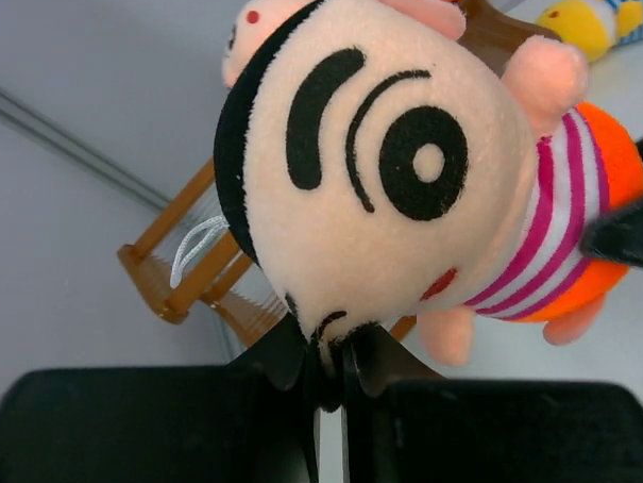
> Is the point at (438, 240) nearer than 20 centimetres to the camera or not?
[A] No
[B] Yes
B
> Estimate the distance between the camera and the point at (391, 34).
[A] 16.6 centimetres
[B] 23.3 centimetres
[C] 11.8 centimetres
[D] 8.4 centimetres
D
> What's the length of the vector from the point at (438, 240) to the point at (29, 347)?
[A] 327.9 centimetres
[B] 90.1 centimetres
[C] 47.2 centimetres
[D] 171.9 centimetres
C
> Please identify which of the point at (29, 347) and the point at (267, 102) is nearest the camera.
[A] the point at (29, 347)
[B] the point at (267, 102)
B
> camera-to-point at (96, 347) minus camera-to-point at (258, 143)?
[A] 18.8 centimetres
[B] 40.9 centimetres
B
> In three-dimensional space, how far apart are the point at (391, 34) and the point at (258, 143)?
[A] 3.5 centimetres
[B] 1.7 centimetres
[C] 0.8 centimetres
A
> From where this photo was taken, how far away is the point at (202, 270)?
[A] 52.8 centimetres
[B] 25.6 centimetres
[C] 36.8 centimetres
C
